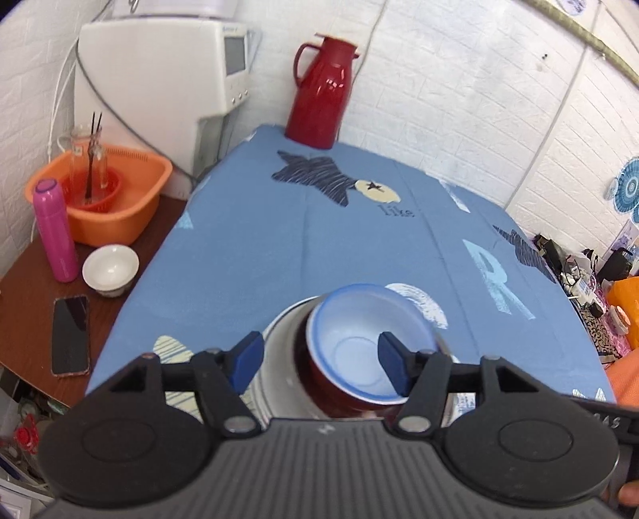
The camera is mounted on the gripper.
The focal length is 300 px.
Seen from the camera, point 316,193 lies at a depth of 0.537 m.
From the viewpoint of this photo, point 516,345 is 0.398 m away.
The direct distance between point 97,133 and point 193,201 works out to 0.338 m.
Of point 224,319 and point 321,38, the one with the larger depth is point 321,38.
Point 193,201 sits 0.409 m from the camera.
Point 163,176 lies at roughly 0.554 m from the camera.
